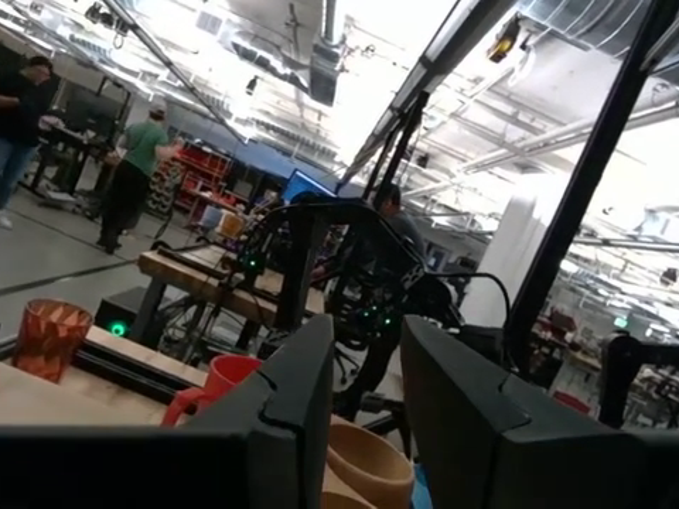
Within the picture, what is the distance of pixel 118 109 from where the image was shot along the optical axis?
5.471 meters

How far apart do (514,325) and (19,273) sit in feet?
12.660

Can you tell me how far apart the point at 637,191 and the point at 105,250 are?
5501 mm

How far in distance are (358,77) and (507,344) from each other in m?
4.968

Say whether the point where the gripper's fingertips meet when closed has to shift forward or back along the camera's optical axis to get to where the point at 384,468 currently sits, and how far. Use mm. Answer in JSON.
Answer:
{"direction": "forward", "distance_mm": 294}

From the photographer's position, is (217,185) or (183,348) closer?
(183,348)

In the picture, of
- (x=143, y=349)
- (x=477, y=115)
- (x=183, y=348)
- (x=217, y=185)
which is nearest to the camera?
(x=143, y=349)

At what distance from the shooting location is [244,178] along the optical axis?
5646mm

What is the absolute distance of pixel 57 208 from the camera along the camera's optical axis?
226.03 inches

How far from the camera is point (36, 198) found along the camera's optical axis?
5.713 meters

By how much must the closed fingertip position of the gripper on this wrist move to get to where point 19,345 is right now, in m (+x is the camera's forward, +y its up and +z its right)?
(0.528, -0.110, -0.465)

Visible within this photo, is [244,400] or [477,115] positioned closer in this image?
[244,400]

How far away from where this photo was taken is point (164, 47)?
5502mm

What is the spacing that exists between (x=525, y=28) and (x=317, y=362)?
3.876 meters

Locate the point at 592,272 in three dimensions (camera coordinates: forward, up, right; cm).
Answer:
(497.9, -19.3, 273.5)

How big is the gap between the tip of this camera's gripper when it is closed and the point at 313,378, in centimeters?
3.9

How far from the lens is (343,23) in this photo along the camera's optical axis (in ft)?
13.596

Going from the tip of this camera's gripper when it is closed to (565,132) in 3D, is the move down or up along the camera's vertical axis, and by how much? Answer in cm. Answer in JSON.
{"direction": "up", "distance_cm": 113.4}

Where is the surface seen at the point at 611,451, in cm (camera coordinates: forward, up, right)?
(3.9, -1.7, 2.3)

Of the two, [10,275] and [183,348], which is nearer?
[183,348]

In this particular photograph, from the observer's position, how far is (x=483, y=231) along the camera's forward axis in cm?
525.2

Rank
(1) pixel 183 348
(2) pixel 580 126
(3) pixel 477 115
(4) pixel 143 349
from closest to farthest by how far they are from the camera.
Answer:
(4) pixel 143 349 → (1) pixel 183 348 → (2) pixel 580 126 → (3) pixel 477 115

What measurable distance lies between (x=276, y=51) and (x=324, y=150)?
1251mm

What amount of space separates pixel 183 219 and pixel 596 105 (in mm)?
4428

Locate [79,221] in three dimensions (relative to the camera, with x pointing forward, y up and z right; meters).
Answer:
(5.611, 0.413, -3.227)

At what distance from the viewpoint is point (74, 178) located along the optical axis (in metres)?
5.672

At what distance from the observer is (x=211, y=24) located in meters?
5.114
